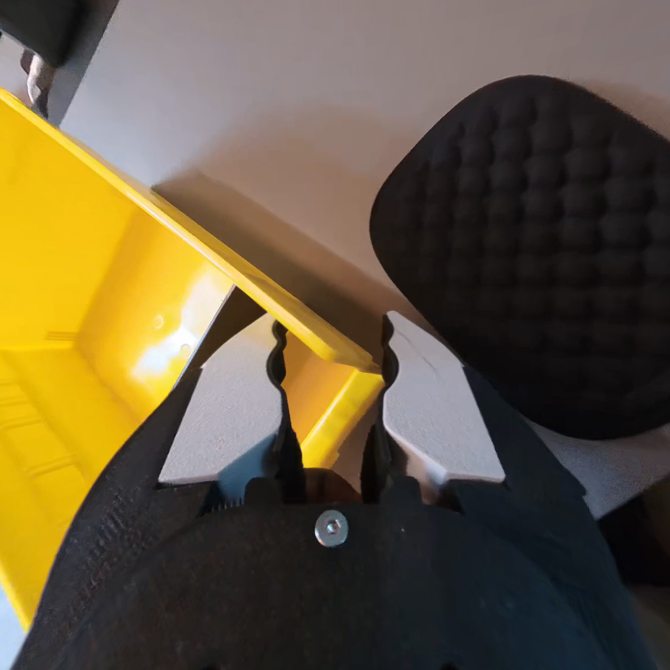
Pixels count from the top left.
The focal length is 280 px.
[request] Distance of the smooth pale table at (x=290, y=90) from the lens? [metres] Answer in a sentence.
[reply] From the lens, the smooth pale table at (x=290, y=90) is about 0.209 metres away.
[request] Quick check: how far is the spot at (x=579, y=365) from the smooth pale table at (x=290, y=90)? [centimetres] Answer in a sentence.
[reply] The distance of the spot at (x=579, y=365) from the smooth pale table at (x=290, y=90) is about 25.7 centimetres.
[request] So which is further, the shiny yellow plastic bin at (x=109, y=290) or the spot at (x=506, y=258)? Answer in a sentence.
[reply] Seen from the camera, of the shiny yellow plastic bin at (x=109, y=290) and the spot at (x=506, y=258) the further one is the shiny yellow plastic bin at (x=109, y=290).
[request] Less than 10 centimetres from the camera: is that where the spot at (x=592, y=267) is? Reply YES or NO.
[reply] NO.
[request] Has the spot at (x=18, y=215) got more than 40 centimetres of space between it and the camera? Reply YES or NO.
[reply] NO.
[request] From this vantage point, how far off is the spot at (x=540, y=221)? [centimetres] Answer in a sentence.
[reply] In camera coordinates, the spot at (x=540, y=221) has a depth of 13.7 centimetres.
